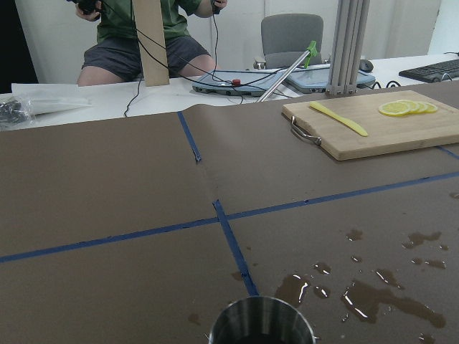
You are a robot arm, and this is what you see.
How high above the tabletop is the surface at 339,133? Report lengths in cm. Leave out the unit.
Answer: 1.6
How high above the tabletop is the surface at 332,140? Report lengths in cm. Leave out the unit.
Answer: 1.6
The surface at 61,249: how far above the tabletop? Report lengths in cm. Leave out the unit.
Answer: 0.0
